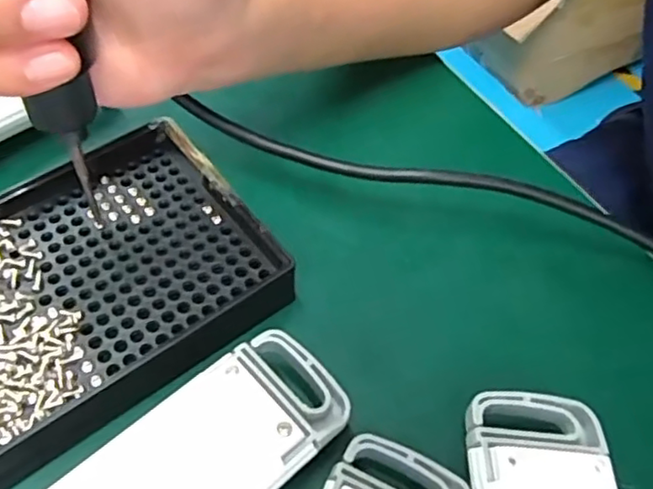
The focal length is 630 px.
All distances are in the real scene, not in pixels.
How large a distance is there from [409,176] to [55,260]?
5.20 inches

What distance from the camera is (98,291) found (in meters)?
0.211

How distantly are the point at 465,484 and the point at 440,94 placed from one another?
0.181 meters

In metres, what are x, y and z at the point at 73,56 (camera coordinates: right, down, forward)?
(-0.066, -0.049, 0.158)

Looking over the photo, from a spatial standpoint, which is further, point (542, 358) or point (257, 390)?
point (542, 358)

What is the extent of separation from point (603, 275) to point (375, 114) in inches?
4.63

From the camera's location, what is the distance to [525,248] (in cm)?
25.4

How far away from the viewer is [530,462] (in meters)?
0.178

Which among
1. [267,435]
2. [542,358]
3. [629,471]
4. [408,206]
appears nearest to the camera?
[267,435]

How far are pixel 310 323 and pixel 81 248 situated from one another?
3.45 inches

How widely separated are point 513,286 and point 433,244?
0.033 meters

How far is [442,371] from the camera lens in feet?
0.729

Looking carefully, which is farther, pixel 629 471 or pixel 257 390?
pixel 629 471

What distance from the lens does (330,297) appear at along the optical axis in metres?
0.234

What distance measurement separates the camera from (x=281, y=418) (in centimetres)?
17.8

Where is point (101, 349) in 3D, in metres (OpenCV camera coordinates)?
(-0.074, 0.034, 0.199)

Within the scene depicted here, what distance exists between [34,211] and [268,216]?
90 millimetres

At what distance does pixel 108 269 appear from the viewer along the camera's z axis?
0.710 ft

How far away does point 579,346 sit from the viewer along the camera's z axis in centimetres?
23.0

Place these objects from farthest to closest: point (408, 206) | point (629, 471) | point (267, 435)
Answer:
1. point (408, 206)
2. point (629, 471)
3. point (267, 435)

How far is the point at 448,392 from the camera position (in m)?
0.217

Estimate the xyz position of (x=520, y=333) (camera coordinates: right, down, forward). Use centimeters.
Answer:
(6.9, 3.2, 23.3)

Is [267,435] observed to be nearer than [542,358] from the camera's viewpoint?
Yes
